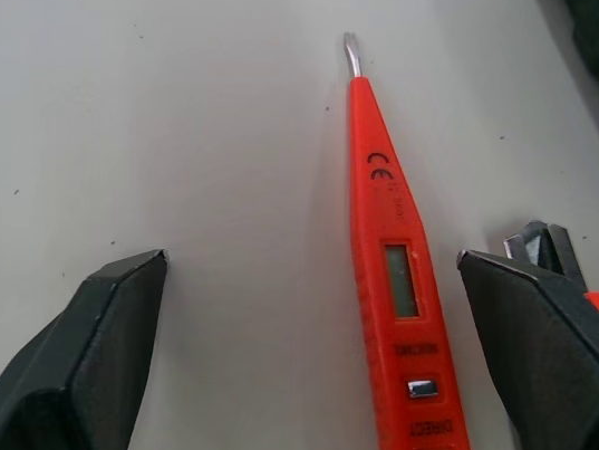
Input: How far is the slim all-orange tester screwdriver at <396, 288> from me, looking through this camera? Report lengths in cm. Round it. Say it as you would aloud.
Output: ten centimetres
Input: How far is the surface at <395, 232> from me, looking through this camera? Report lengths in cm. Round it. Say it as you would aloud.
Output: ten centimetres
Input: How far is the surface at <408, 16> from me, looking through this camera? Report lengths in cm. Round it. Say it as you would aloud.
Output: fourteen centimetres
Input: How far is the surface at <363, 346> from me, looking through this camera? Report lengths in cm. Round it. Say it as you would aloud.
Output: ten centimetres
